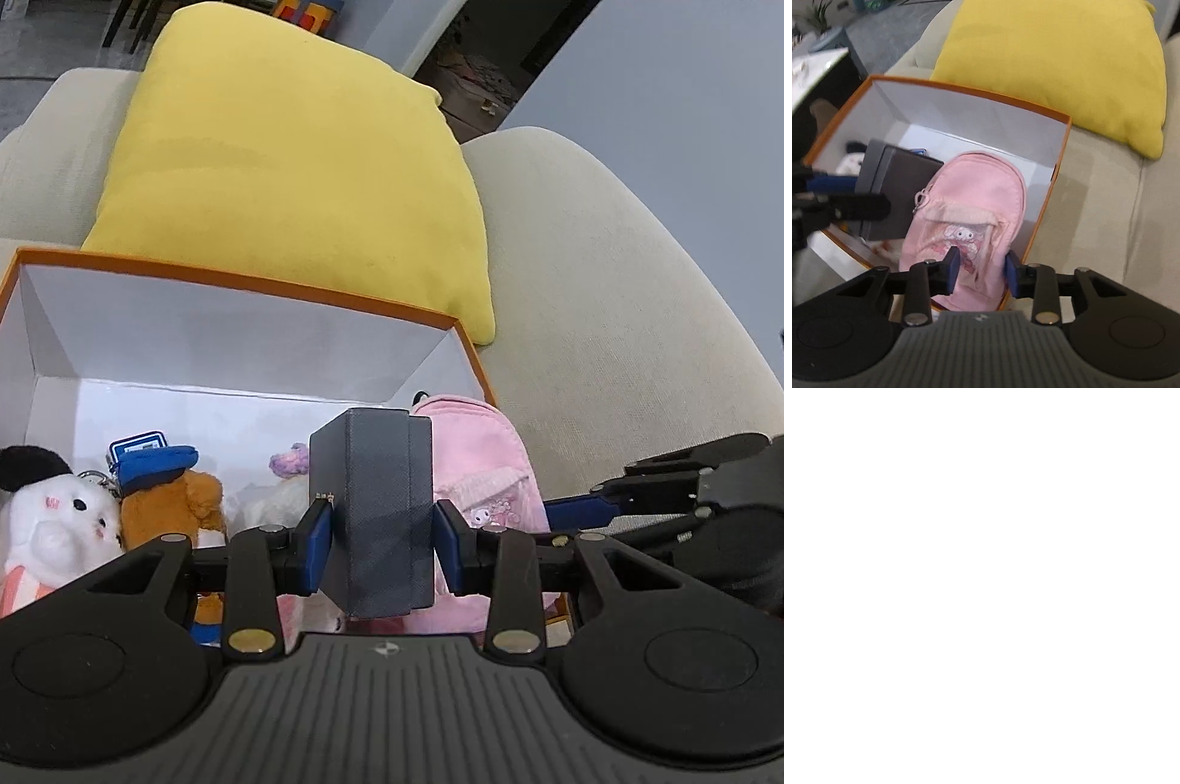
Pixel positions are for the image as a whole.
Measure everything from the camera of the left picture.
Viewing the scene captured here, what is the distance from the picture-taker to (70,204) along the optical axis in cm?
36.5

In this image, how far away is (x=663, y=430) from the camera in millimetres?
348

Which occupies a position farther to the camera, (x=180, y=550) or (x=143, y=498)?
(x=143, y=498)

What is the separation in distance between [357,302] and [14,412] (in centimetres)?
21.9

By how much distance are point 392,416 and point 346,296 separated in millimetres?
151

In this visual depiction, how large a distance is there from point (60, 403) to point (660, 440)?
0.467m

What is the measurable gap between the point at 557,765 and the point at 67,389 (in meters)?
0.317

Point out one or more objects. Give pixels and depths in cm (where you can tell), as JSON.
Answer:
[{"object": "small purple-topped toy", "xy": [289, 462]}, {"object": "grey box", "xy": [372, 512], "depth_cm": 13.0}, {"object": "orange box", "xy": [239, 292], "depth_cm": 24.4}]

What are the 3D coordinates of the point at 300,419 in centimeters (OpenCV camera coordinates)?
(-6.7, 2.0, 32.5)

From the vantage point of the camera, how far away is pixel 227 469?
27.5cm

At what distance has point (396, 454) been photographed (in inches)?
5.25

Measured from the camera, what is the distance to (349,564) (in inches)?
5.00

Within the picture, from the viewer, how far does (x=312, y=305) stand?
0.878ft

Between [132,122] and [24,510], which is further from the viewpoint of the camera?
[132,122]

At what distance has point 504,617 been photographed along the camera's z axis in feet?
0.217

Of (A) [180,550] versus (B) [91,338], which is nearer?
(A) [180,550]

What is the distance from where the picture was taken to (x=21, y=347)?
19.9 cm

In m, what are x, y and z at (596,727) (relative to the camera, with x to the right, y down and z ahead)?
(0.025, 0.042, 0.041)
